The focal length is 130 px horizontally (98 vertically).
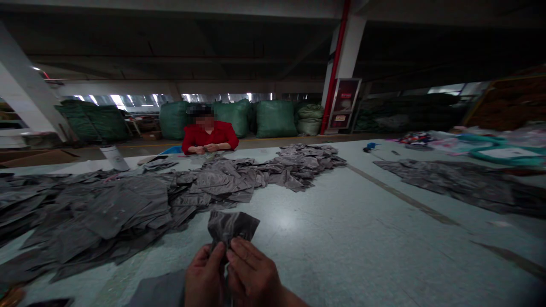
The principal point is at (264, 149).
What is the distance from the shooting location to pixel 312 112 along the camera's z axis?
15.879 ft

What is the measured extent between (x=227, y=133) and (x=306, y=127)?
456.4 cm

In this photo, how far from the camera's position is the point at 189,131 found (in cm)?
113.2

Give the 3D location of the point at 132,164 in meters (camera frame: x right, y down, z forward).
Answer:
(-0.966, 0.146, 0.959)

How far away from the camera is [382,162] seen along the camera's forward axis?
2.955 ft

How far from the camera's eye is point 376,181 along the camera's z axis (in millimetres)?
666

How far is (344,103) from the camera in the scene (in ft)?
15.909

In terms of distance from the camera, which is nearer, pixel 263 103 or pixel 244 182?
pixel 244 182

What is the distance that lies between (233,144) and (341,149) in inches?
38.68

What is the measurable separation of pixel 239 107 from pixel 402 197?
4.670 metres

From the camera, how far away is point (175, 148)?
1955 mm

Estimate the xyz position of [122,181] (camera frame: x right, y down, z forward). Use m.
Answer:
(-0.524, 0.158, 0.483)

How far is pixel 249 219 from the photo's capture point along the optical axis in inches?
12.31

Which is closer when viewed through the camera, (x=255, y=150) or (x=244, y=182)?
(x=244, y=182)

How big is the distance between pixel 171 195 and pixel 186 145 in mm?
749

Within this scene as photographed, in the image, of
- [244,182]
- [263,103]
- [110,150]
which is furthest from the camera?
[263,103]

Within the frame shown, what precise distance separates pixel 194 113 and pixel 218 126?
232 mm

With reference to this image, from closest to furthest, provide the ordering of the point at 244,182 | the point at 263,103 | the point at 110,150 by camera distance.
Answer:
the point at 244,182, the point at 110,150, the point at 263,103

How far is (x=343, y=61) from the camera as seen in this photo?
12.247 ft

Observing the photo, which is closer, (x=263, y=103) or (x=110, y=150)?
(x=110, y=150)

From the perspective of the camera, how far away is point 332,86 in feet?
13.987

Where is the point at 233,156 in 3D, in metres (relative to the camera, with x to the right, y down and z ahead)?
(-0.243, 0.075, 1.050)

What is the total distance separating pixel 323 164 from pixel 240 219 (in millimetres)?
641
